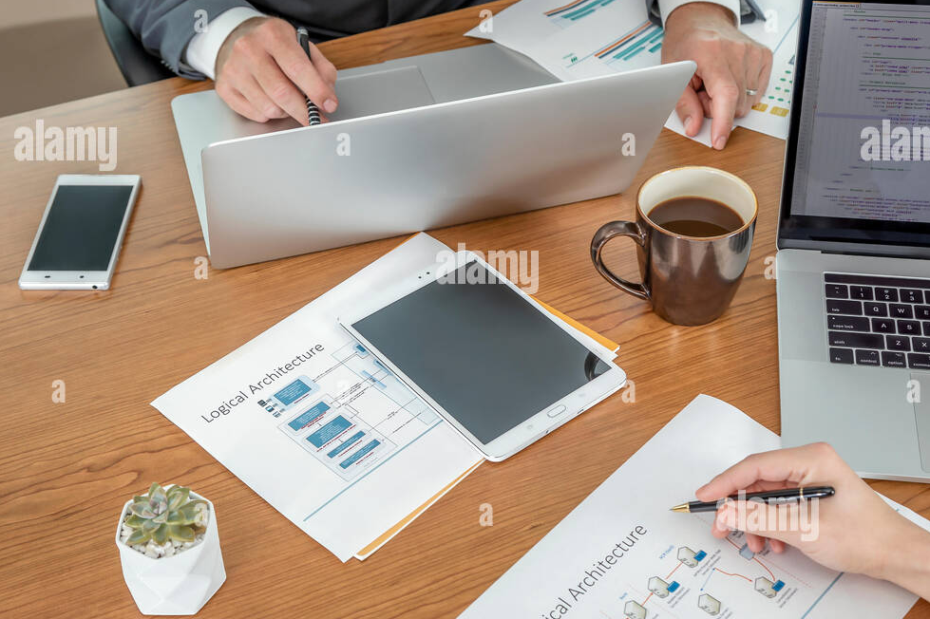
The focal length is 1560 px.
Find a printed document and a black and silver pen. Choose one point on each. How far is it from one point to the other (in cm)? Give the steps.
Printed document: pixel (679, 581), depth ≈ 90.6 cm
Black and silver pen: pixel (766, 498), depth ≈ 90.6 cm
Offset across the image ≈ 7.0 cm
Depth offset = 90.6 - 90.6 = 0.0 cm
Distance = sqrt(offset across the image^2 + depth offset^2) = sqrt(7.0^2 + 0.0^2) = 7.0 cm
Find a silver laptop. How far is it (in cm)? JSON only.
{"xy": [416, 151], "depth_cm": 102.9}
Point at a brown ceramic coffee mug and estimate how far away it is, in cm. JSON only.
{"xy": [686, 242], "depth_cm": 100.1}
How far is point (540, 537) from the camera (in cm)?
93.1
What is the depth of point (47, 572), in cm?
91.7
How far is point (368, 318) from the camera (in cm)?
104.3
